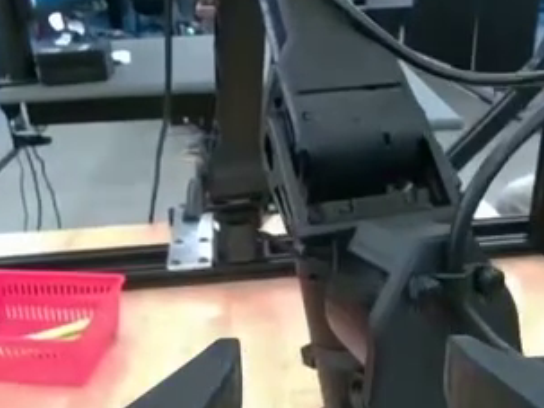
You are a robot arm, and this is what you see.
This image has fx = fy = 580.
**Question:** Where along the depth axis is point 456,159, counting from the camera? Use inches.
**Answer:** 25 inches.

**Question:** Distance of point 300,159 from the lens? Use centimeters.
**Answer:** Close to 27 centimeters.

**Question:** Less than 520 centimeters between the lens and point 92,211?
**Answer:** yes

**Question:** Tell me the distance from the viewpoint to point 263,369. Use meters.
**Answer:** Approximately 0.51 meters.

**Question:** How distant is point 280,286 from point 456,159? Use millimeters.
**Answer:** About 236 millimeters apart.

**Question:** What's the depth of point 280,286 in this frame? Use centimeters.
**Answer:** Close to 64 centimeters.

